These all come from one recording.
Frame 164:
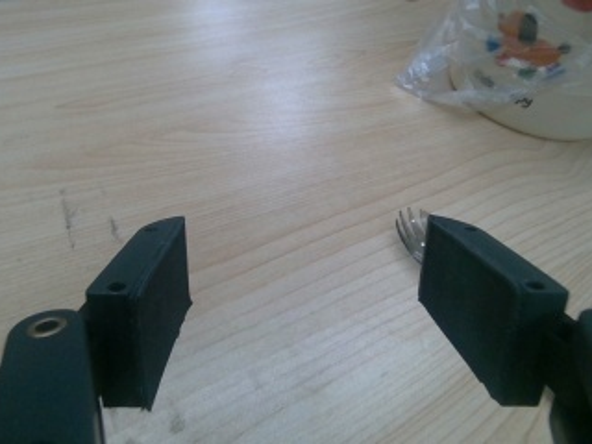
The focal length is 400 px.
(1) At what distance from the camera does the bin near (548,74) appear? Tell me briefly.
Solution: Roughly 27.8 centimetres from the viewpoint.
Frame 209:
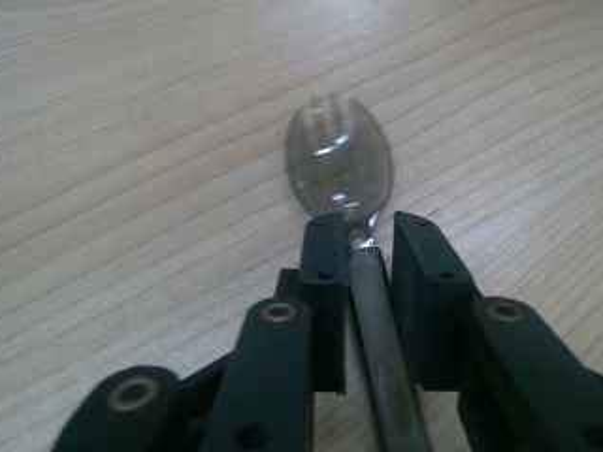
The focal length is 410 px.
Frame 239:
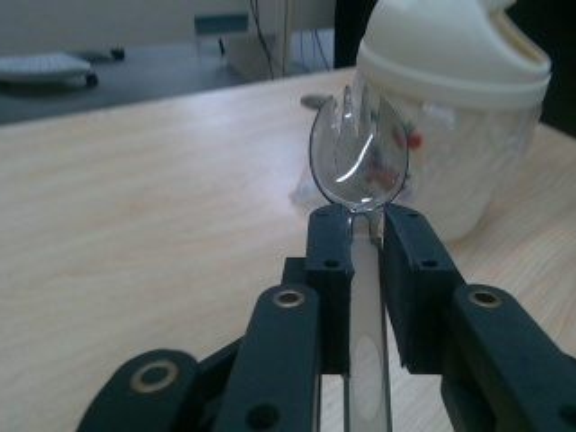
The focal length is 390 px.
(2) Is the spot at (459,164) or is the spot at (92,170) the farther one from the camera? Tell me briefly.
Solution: It's the spot at (92,170).
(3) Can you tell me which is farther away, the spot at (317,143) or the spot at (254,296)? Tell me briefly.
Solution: The spot at (254,296) is the farther one.
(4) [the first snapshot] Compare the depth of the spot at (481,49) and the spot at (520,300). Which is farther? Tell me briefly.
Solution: The spot at (481,49) is farther.
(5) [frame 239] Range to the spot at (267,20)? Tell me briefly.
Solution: It's about 152.8 centimetres away.
